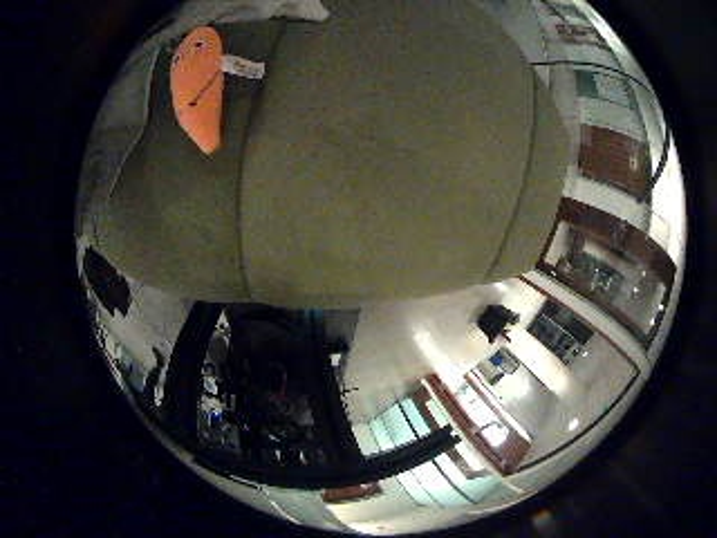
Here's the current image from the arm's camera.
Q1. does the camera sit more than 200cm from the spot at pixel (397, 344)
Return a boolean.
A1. False

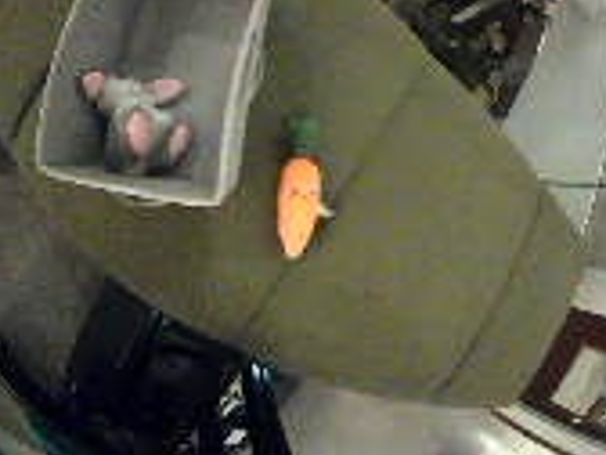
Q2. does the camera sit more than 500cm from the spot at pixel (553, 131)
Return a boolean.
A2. False

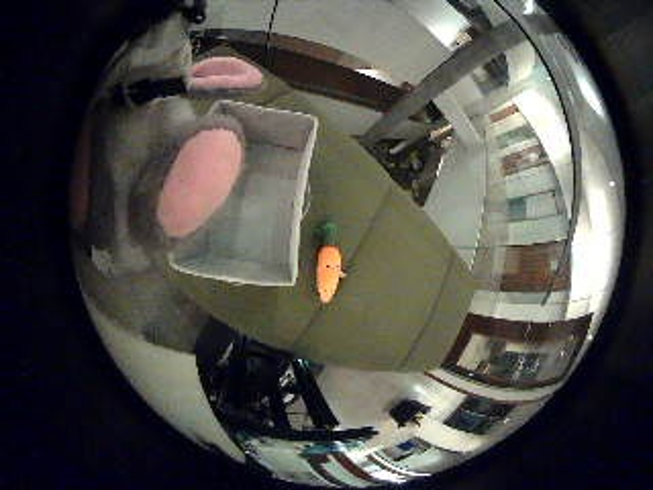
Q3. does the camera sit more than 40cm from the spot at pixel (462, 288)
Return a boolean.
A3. True

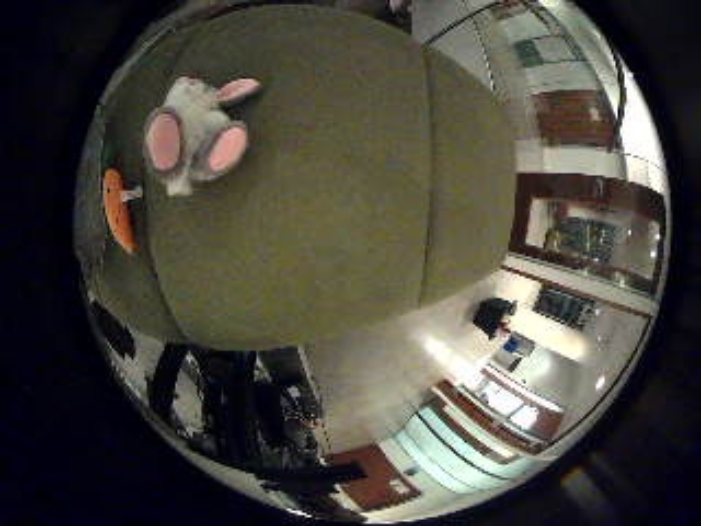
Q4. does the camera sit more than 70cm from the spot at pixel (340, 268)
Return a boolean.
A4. False

